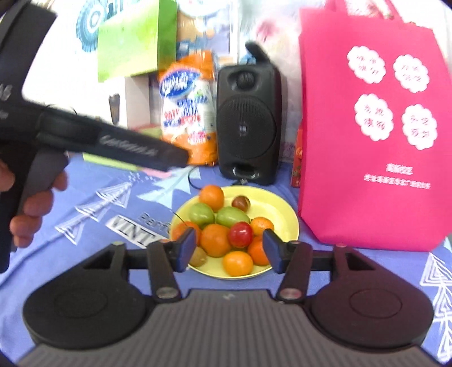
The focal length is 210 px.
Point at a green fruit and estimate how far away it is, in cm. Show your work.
Pixel: (228, 216)
Opposite edges: (216, 220), (244, 213)
Apparent size = √((244 - 216)² + (220 - 213)²) = 29 px
True size ≈ 4.1 cm
Depth = focal length · true size / apparent size = 210 · 4.1 / 29 = 29.7 cm
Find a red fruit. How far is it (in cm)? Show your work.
Pixel: (240, 236)
Opposite edges: (240, 222), (240, 248)
Apparent size = 248 - 222 = 26 px
True size ≈ 3.2 cm
Depth = focal length · true size / apparent size = 210 · 3.2 / 26 = 25.8 cm
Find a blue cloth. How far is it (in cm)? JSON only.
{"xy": [101, 192], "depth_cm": 39.7}
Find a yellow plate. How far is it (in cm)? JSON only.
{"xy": [267, 204], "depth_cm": 34.7}
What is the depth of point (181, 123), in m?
0.474
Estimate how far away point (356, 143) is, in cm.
25.3
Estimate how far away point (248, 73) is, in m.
0.344
